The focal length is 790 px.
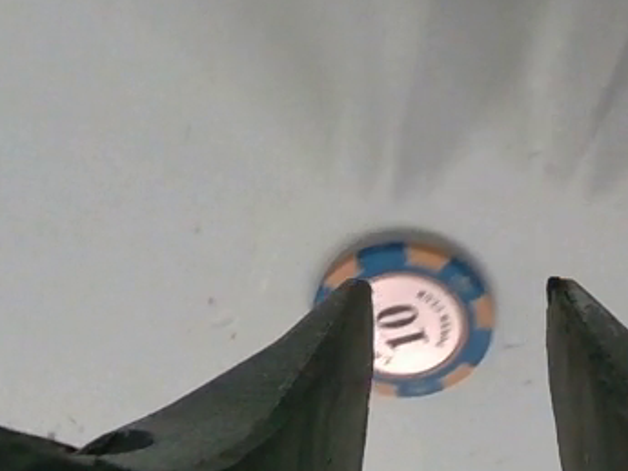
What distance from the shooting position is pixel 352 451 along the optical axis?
0.383 ft

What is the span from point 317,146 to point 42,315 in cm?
7.6

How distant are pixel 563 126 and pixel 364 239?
0.048 metres

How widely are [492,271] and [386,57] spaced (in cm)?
5.2

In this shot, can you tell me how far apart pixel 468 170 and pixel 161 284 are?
0.072 meters

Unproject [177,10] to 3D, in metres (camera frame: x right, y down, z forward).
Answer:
(-0.024, -0.042, 0.150)

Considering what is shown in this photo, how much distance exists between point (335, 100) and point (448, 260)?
4.2 centimetres

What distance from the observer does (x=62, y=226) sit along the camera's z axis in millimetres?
177

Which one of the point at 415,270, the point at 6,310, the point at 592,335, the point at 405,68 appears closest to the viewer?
the point at 592,335

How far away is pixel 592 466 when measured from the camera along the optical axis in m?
0.095

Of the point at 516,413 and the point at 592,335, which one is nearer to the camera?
the point at 592,335

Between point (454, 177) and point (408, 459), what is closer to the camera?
point (454, 177)

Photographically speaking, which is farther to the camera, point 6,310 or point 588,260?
point 6,310

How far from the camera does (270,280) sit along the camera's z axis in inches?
6.92

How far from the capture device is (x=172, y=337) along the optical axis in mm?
187

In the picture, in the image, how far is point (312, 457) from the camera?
0.088 m

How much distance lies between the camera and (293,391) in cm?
9.2

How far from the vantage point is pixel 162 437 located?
0.080m

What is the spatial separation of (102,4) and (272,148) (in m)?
0.040

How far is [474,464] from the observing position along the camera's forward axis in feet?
0.636

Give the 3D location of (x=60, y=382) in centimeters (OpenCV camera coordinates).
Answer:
(-5.8, 3.4, 19.9)

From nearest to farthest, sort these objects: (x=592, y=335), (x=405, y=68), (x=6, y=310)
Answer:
1. (x=592, y=335)
2. (x=405, y=68)
3. (x=6, y=310)

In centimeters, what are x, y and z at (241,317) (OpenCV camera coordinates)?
(-1.5, 1.8, 18.2)
